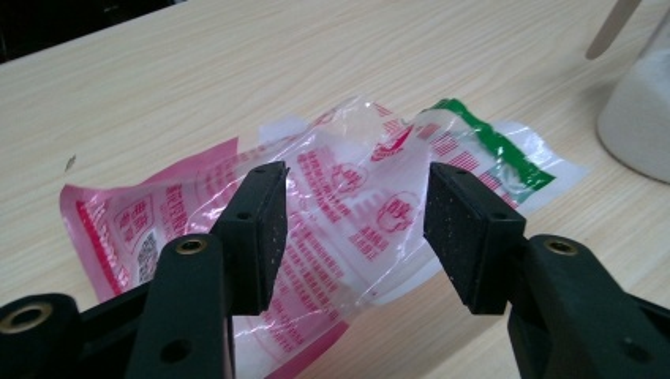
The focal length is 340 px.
The bag seen at <135, 220> is how far from the camera?
1. 318 millimeters
2. 163 millimeters
2. 163 millimeters
How far is the point at <73, 30> from me, looking through this camera?
1. 1348 millimeters
2. 740 millimeters
3. 2454 millimeters
1. 1348 millimeters
Say the depth of the point at <283, 112>.
1. 406 millimeters
2. 267 millimeters
3. 116 millimeters
4. 176 millimeters
2. 267 millimeters
How far off is the point at <566, 281> from whoever took this picture?
1. 591 millimeters
2. 62 millimeters
3. 131 millimeters
4. 278 millimeters
2. 62 millimeters
Is the point at <222, 240> less than 200 millimeters from the camera?
1. No
2. Yes
2. Yes
